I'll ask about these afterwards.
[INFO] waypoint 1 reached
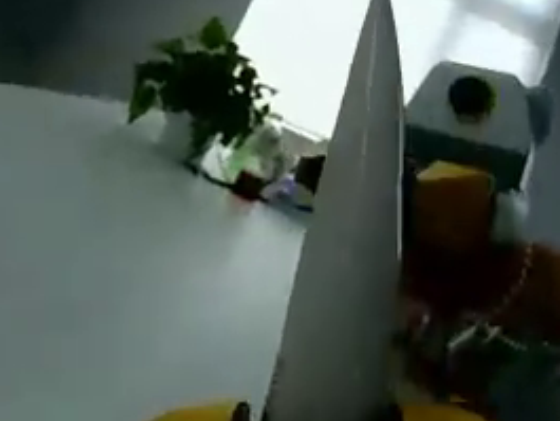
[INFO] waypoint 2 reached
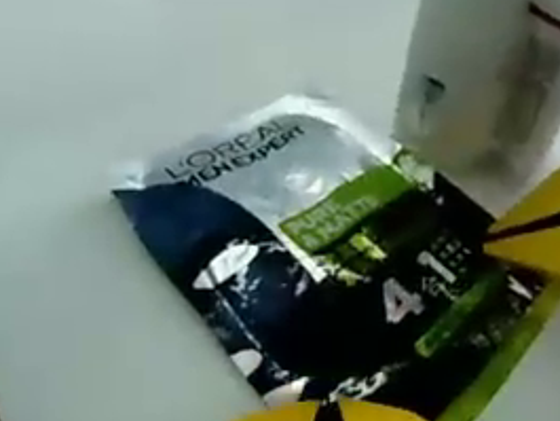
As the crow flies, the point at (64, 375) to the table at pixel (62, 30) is 10.3 inches.
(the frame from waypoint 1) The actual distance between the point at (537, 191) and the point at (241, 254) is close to 87.4 inches.
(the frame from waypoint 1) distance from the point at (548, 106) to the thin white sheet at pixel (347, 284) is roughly 8.2 inches
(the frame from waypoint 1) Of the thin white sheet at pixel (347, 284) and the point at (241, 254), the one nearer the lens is the thin white sheet at pixel (347, 284).
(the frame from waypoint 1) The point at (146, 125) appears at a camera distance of 57.4 inches.
